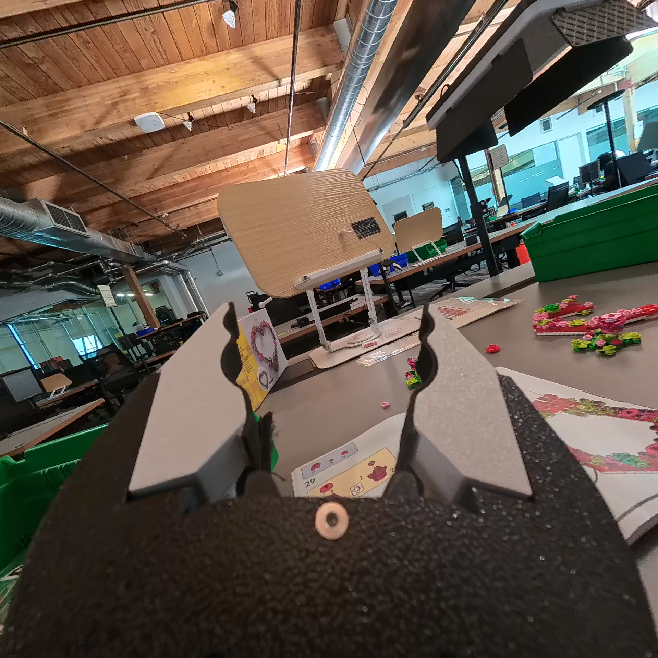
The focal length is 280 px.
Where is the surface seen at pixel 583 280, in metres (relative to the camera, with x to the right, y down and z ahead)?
(0.438, -0.084, 0.475)

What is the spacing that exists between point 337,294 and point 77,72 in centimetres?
341.2

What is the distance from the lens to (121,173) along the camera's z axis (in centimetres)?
388.7

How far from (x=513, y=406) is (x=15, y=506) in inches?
17.68

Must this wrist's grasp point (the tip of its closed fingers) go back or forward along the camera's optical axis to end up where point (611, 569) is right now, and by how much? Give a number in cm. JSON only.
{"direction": "back", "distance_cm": 10.5}

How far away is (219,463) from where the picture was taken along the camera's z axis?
64 mm

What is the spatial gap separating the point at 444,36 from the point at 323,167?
274.2 centimetres

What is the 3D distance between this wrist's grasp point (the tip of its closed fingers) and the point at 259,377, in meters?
0.363

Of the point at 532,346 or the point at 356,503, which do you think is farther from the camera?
the point at 532,346

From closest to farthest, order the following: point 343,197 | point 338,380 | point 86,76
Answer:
point 338,380 → point 343,197 → point 86,76

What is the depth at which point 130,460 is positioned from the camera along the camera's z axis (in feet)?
0.206

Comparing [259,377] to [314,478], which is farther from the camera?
[259,377]

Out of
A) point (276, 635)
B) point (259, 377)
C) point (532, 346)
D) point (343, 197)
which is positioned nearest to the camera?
point (276, 635)

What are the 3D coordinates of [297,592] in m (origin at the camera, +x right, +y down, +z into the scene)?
(-0.005, 0.040, 0.042)

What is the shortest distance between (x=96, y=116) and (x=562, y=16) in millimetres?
3906

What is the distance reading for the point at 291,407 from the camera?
0.401 meters

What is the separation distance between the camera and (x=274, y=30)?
9.349 feet

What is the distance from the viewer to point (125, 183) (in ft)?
12.865

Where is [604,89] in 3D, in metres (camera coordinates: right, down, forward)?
(4.730, -4.111, 4.748)

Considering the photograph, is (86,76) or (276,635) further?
(86,76)

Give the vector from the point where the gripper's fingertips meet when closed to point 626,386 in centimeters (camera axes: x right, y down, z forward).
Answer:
(23.4, 6.0, 6.5)

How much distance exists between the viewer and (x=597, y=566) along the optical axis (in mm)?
48

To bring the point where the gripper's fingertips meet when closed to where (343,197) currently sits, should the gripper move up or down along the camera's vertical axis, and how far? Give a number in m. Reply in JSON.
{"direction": "up", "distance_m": 0.275}

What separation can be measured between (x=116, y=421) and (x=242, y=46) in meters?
4.189

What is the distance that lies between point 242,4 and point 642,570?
396.8 centimetres

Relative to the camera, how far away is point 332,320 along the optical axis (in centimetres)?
178.5

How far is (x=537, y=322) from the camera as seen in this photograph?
344mm
